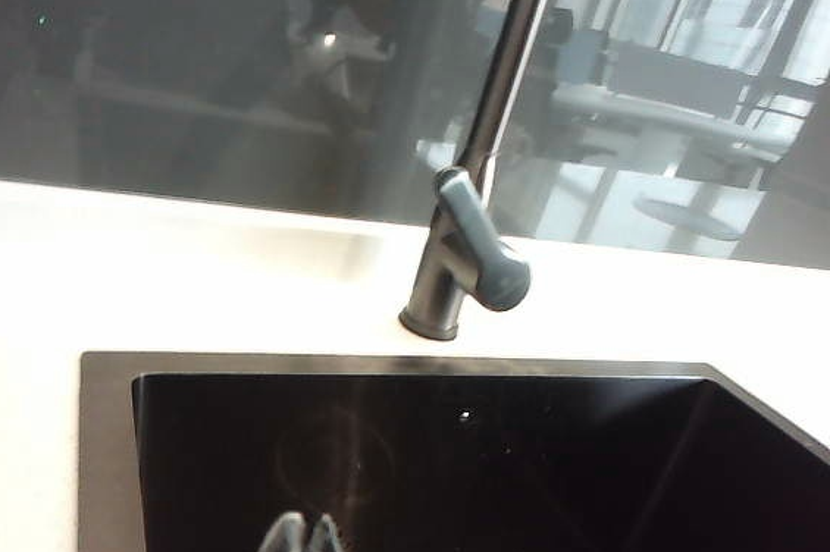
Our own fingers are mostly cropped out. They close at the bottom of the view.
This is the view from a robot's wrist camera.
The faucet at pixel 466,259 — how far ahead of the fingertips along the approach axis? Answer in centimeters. 32.6
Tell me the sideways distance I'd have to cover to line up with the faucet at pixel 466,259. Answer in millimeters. 68 to the right
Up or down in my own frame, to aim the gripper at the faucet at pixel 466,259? down
